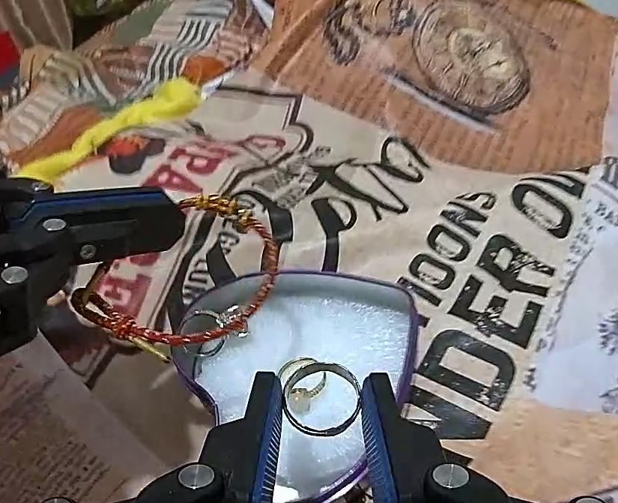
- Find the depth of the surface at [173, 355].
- 18.3 centimeters.
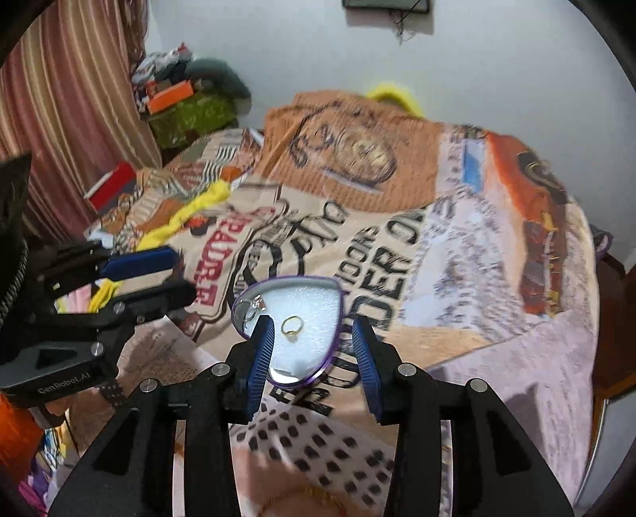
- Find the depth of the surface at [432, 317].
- 19.8 centimeters.
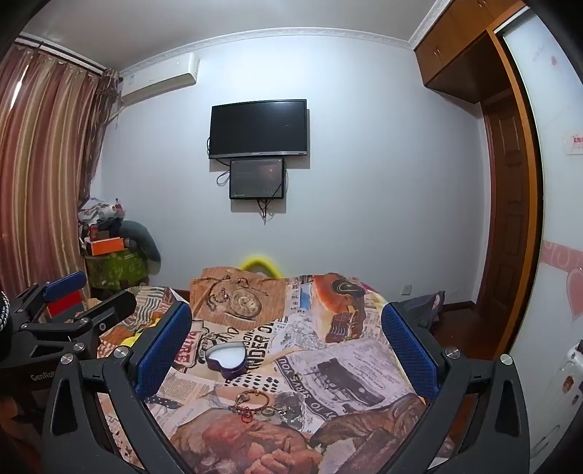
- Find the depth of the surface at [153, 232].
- 173.3 centimeters.
